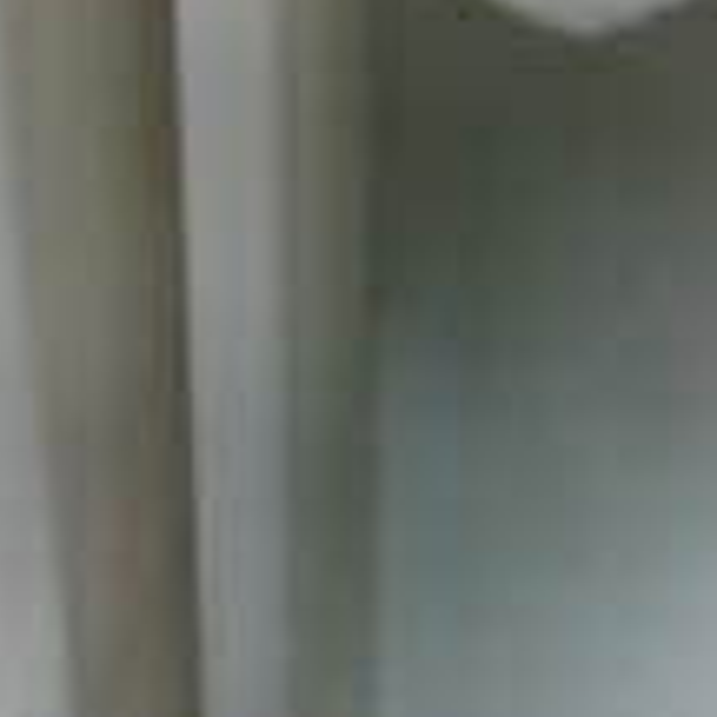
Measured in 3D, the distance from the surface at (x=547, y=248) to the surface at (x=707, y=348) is 1.4 centimetres.
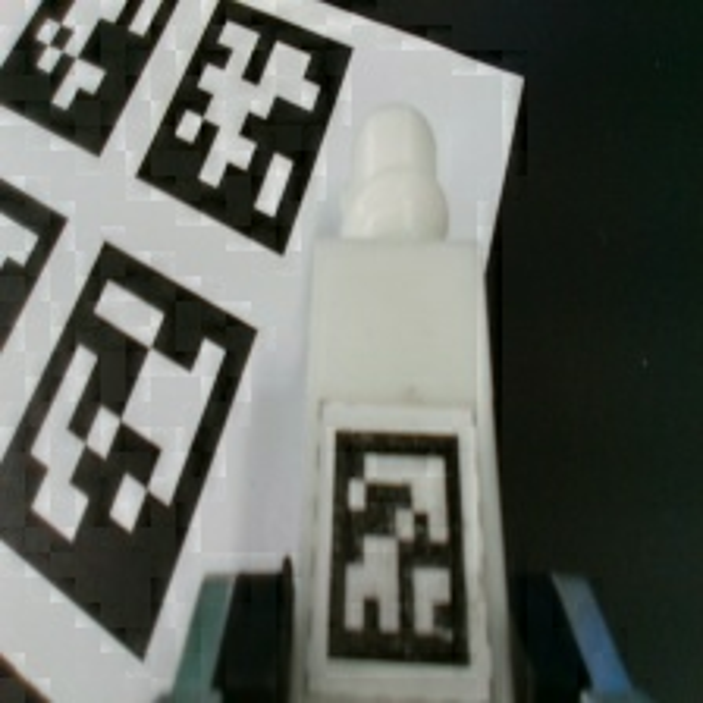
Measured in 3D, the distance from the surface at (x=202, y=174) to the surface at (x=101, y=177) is 2.9 centimetres.
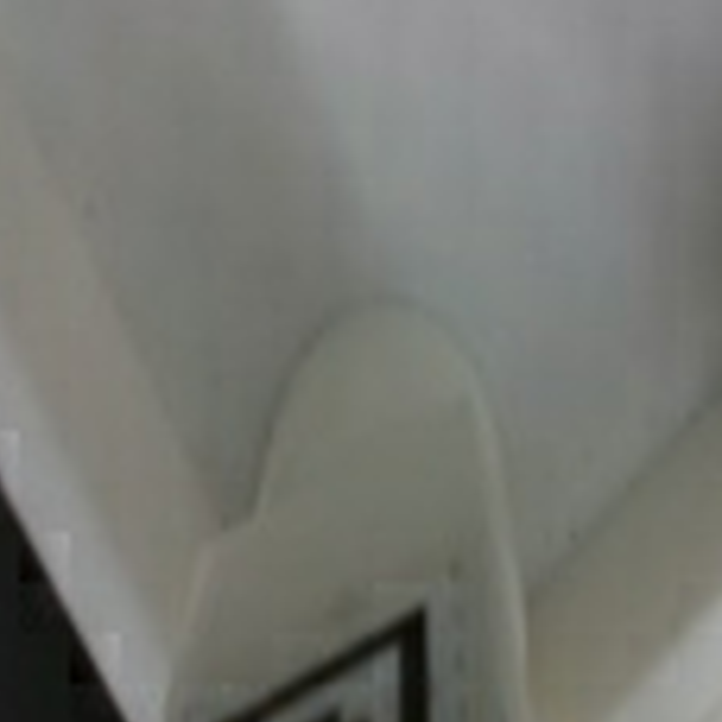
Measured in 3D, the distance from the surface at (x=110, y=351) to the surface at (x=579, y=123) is 6.3 centimetres.
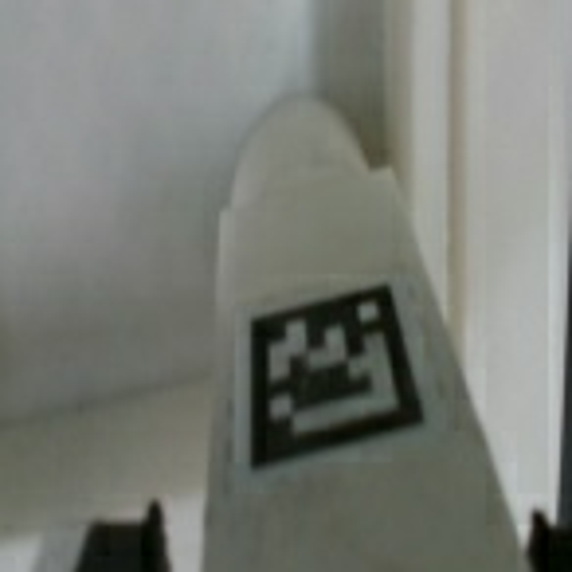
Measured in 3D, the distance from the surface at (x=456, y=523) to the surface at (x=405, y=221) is 3.9 centimetres.
